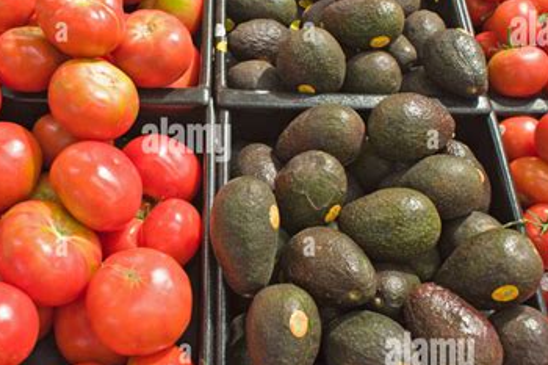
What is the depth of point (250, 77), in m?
0.741
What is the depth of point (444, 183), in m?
0.604
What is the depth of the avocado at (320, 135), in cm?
63.7
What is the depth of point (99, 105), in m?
0.623
